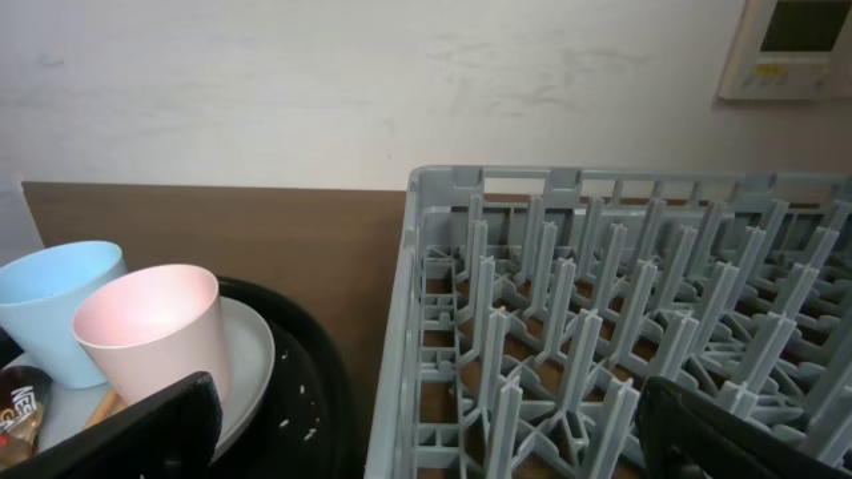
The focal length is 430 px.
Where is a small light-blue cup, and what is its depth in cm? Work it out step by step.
Location: (55, 277)
Endpoints: (63, 245), (63, 385)
Span in the image = 385 − 245 = 140 px
Actual span ≈ 9.7 cm
Distance = focal length × actual span / span in the image = 430 × 9.7 / 140 = 29.8 cm
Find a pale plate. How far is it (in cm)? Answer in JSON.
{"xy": [249, 339], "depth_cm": 33.8}
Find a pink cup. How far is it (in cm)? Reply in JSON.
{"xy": [147, 327], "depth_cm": 28.2}
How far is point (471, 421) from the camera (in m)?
0.267
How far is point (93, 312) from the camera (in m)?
0.253
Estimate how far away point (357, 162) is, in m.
0.616
